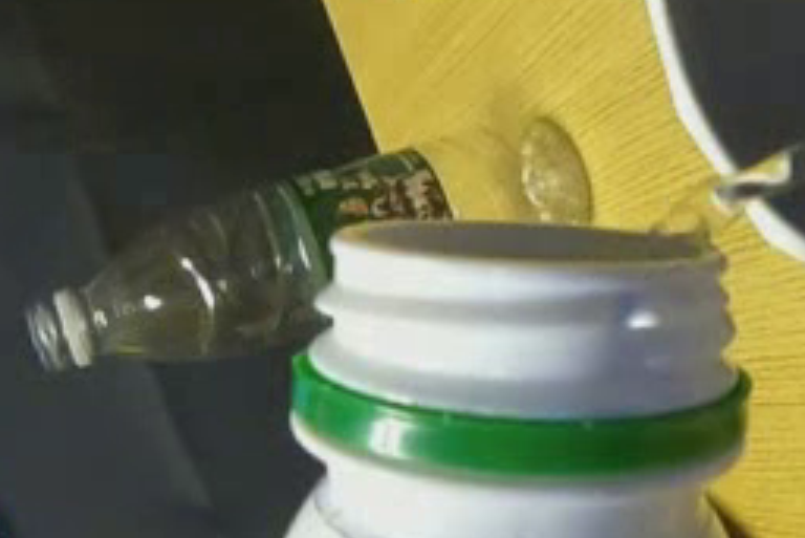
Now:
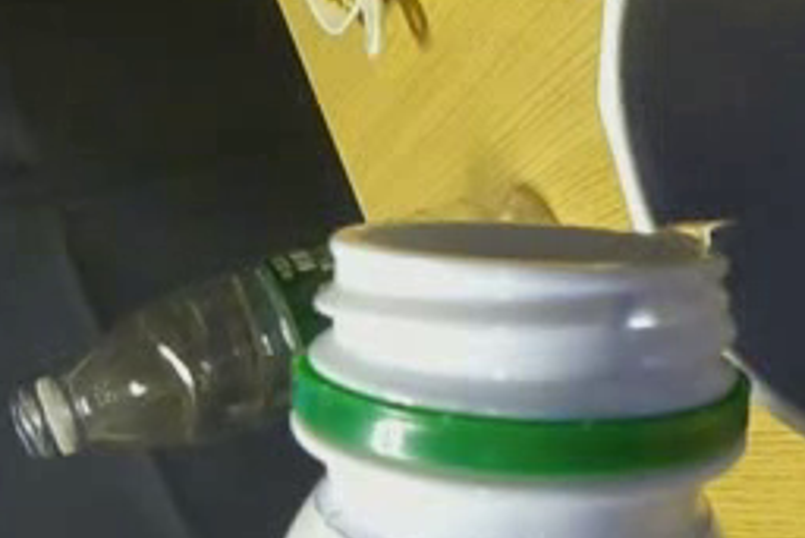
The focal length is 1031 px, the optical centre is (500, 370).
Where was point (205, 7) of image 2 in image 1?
out of view
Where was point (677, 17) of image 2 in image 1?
out of view
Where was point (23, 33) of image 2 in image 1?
out of view
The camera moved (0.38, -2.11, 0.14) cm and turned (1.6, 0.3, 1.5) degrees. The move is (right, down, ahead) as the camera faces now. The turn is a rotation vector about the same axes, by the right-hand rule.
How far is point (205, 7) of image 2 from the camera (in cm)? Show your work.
Match in image 1: out of view, so can't triangulate
Estimated depth ≈ 67.4 cm
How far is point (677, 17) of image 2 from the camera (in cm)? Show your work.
Match in image 1: out of view, so can't triangulate
Estimated depth ≈ 13.4 cm
